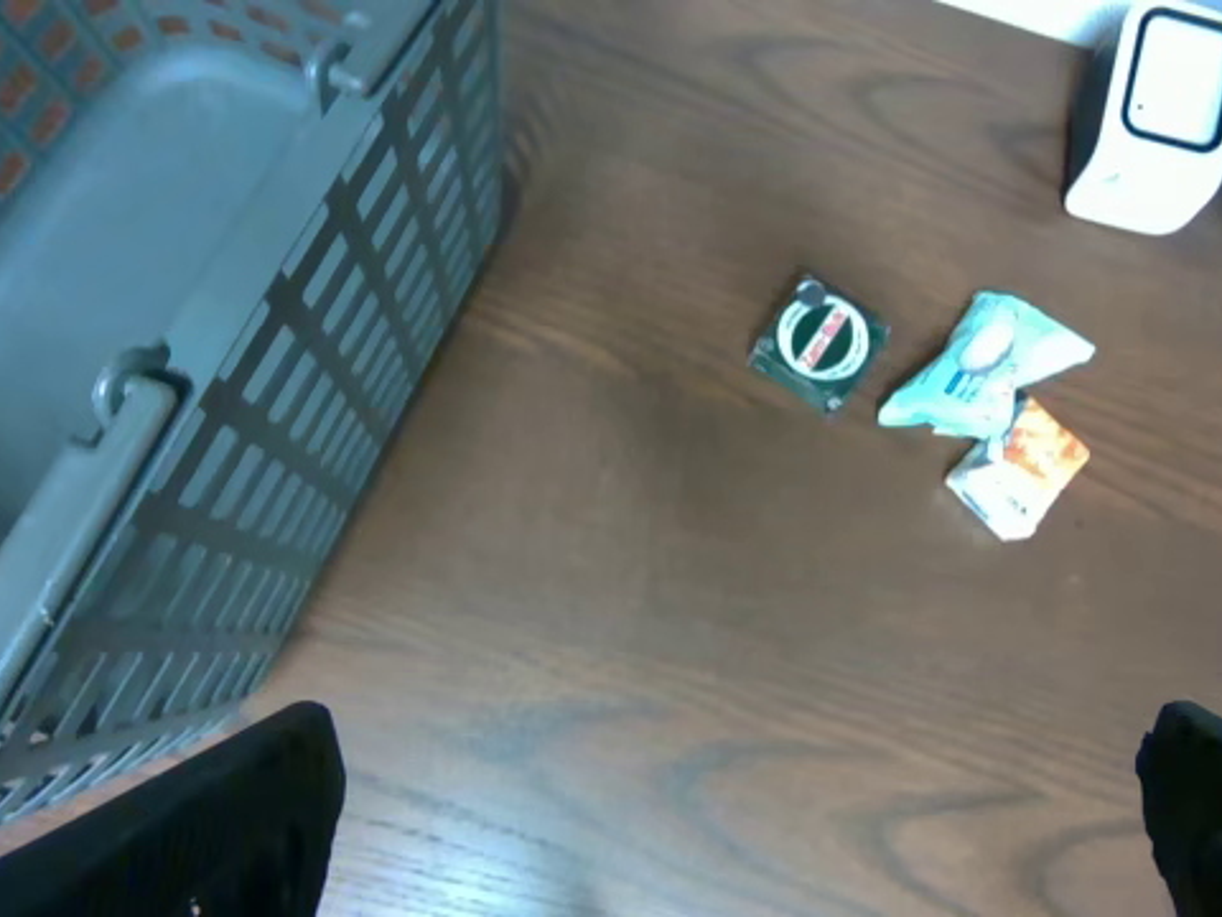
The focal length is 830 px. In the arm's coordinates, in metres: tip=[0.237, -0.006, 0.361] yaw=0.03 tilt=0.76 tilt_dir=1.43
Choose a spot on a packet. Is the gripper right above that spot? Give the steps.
Packet: at (1014, 345)
Spot straight below the gripper: (614, 715)
Gap right in the picture ≈ 0.225 m
Gap up in the picture ≈ 0.214 m
Picture right, in the arm's axes = (cos(yaw), sin(yaw)) = (cos(0.03), sin(0.03)) = (1.000, 0.030)
Picture up, in the arm's axes = (-sin(yaw), cos(yaw)) = (-0.030, 1.000)
Move = gap right × picture right + gap up × picture up = 0.225 × (1.000, 0.030) + 0.214 × (-0.030, 1.000) = (0.219, 0.221) m
Goal = tip + move = (0.237, -0.006) + (0.219, 0.221) = (0.456, 0.215) m
Distance to move = √(0.219² + 0.221²) = 0.311 m
Lined up (within 0.02 m)? 0.311 ≥ 0.02, so no
